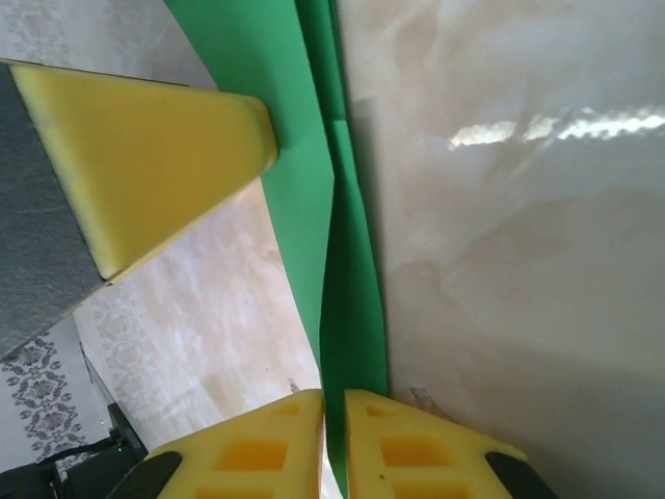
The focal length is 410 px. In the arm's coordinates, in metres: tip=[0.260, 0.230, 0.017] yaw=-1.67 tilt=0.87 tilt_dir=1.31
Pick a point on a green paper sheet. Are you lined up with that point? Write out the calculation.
Green paper sheet: at (255, 49)
Where the gripper would land if lowered straight down: (362, 392)
Error right in the picture ≈ -0.027 m
Error up in the picture ≈ 0.077 m
Picture right, in the arm's axes = (cos(yaw), sin(yaw)) = (cos(-1.67), sin(-1.67)) = (-0.099, -0.995)
Picture up, in the arm's axes = (-sin(yaw), cos(yaw)) = (0.995, -0.099)
Move = error right × picture right + error up × picture up = -0.027 × (-0.099, -0.995) + 0.077 × (0.995, -0.099) = (0.079, 0.019) m
New position = tip + move = (0.260, 0.230) + (0.079, 0.019) = (0.339, 0.249) m
Length of the move = √(0.079² + 0.019²) = 0.081 m
Lined up (within 0.02 m)? 0.081 ≥ 0.02, so no
